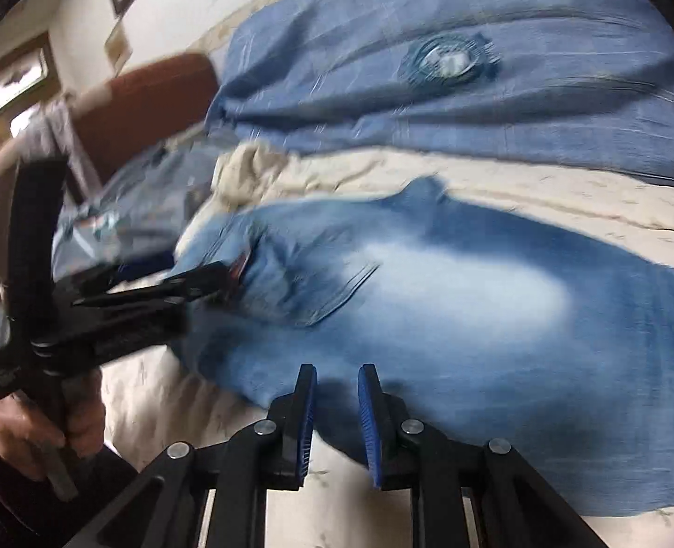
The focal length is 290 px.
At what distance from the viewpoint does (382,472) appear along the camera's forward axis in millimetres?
62

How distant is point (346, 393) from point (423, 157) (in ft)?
1.132

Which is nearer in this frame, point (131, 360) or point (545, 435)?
point (545, 435)

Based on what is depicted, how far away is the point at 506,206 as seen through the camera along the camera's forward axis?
231mm

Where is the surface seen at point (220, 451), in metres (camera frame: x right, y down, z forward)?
(-0.034, 0.050, 0.066)

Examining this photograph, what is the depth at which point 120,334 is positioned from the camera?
3.60 inches

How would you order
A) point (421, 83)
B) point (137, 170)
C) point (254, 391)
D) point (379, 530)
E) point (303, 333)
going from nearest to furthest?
1. point (379, 530)
2. point (254, 391)
3. point (303, 333)
4. point (421, 83)
5. point (137, 170)

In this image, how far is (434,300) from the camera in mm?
153

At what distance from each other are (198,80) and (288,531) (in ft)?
3.903

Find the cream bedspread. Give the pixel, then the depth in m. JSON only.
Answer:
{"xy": [539, 190], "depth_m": 0.233}

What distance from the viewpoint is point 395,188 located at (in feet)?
1.048

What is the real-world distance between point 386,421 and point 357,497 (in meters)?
0.048

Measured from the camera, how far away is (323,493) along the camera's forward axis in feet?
0.320

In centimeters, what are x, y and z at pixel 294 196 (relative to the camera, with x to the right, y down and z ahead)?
(-6.2, -11.4, 40.7)

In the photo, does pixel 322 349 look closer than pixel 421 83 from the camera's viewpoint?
Yes

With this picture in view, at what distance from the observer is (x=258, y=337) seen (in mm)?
168

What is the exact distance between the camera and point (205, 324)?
178 mm

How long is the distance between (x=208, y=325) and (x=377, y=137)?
0.373m
